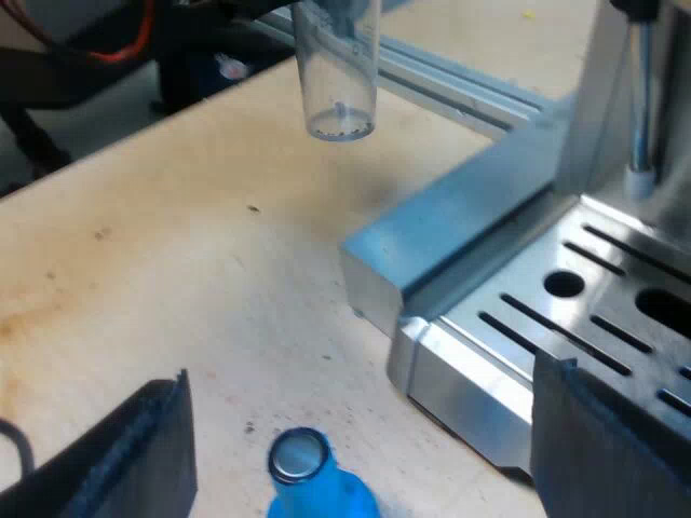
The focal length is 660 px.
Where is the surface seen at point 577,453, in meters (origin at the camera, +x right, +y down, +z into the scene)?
(0.033, 0.027, 0.098)

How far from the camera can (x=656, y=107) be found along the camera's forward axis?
0.964ft

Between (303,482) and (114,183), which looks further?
(114,183)

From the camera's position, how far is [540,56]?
567 millimetres

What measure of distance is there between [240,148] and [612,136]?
300 mm

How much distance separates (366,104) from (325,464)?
0.206 meters

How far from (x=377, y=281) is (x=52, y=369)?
7.80 inches

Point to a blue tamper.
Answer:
[313, 480]

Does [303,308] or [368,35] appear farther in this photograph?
[303,308]

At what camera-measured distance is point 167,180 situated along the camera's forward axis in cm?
50.7

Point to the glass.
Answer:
[338,77]

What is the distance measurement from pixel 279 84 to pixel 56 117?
5.060 feet

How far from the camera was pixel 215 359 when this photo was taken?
0.376 m

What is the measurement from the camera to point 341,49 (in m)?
0.341

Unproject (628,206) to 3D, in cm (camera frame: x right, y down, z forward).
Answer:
(13.7, -3.2, 33.2)

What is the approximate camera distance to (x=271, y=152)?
20.37 inches

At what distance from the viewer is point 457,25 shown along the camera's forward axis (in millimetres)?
628

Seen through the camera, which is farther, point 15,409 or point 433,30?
point 433,30

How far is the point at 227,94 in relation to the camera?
1.936ft
